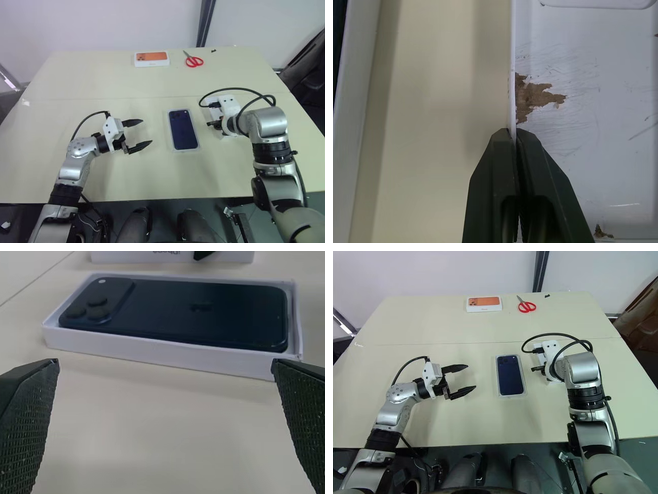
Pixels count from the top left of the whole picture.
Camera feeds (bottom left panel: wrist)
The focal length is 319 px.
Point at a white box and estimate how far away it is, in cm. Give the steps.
Pixel: (161, 352)
Edges: (45, 320), (301, 332)
Apparent size = √((301 - 45)² + (332 - 320)²) = 256 px
Physical size ≈ 17.9 cm
Distance = focal length × physical size / apparent size = 319 × 17.9 / 256 = 22.3 cm
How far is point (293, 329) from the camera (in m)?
0.211
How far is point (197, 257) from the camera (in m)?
0.319
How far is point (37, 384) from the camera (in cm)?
8.5
